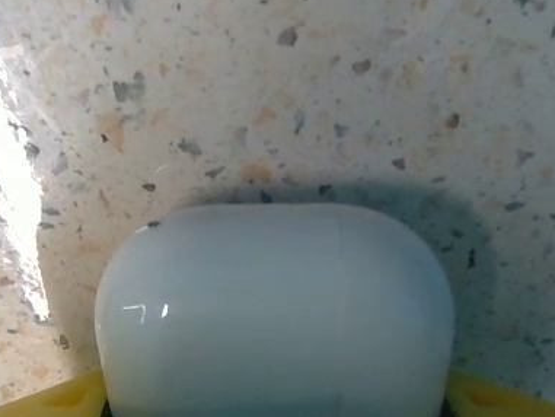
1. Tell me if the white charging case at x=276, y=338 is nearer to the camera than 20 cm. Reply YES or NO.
YES
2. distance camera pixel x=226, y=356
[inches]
Maybe 2.6 in.
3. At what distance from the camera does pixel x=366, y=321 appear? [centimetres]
The depth is 6.5 cm.
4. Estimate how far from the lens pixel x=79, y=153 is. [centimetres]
It's 7.4 cm away.
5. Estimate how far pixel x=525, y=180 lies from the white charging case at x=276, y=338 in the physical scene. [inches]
It comes to 1.5 in.
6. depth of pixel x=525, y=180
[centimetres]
7.6 cm.
